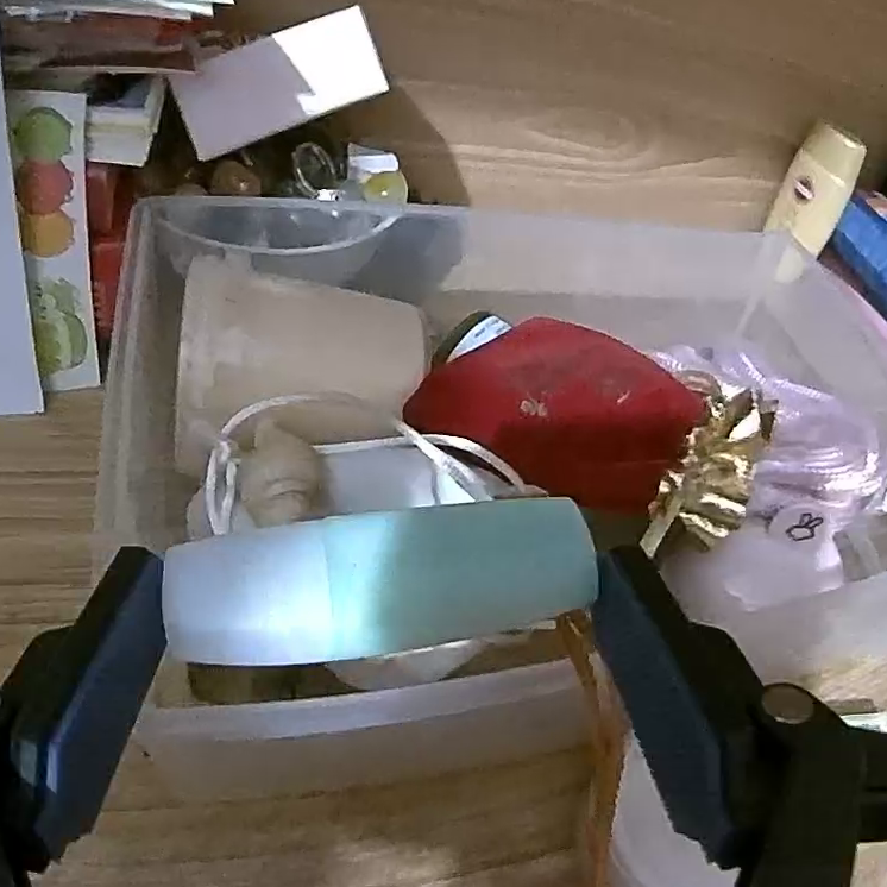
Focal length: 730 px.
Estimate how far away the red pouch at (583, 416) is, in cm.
19.4
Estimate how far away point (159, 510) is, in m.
0.160
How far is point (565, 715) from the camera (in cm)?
14.3
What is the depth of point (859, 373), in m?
0.231
